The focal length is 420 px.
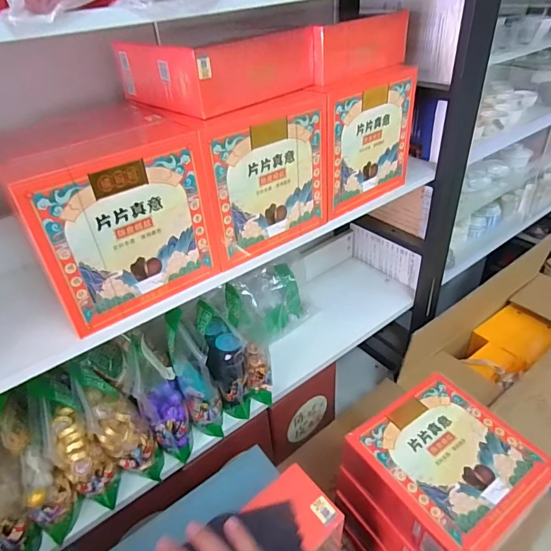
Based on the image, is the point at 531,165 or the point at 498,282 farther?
the point at 498,282

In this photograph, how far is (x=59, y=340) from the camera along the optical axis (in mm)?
577

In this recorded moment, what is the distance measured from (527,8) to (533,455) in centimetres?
110.4

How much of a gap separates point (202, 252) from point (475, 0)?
0.587m

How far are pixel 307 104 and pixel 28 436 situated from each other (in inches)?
23.98

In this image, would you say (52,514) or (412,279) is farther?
(412,279)

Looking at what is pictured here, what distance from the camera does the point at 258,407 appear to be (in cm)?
82.8

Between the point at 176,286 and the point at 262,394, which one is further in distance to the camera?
the point at 262,394

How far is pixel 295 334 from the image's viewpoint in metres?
1.006

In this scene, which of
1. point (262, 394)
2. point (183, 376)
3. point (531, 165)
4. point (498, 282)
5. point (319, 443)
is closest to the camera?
point (183, 376)

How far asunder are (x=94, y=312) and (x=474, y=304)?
126.1 centimetres

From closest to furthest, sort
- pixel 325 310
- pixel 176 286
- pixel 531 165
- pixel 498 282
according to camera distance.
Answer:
pixel 176 286 → pixel 325 310 → pixel 531 165 → pixel 498 282

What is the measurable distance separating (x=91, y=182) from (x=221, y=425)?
0.520 meters

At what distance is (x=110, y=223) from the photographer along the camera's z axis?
1.570 feet

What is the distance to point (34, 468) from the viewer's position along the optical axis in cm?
62.0

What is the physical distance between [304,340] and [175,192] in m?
0.571

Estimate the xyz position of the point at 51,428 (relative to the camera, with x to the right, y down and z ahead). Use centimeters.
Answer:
(-32.8, 22.4, 61.5)

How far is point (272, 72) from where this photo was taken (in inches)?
23.01

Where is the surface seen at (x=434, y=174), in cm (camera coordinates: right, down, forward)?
(31.9, -20.2, 84.2)

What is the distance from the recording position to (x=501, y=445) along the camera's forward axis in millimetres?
587

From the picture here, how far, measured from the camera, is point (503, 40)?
956mm

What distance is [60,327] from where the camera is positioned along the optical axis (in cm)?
58.5

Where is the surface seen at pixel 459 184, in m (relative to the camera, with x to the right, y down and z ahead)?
(0.388, -0.192, 0.886)
